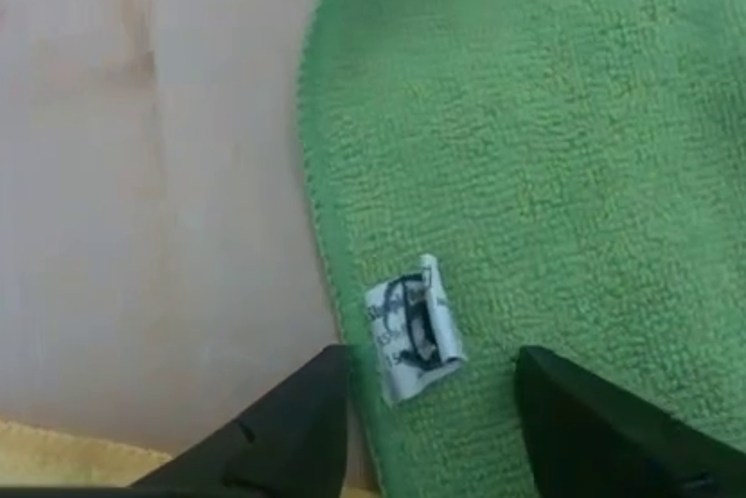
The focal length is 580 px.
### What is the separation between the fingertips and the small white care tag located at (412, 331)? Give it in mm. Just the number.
7

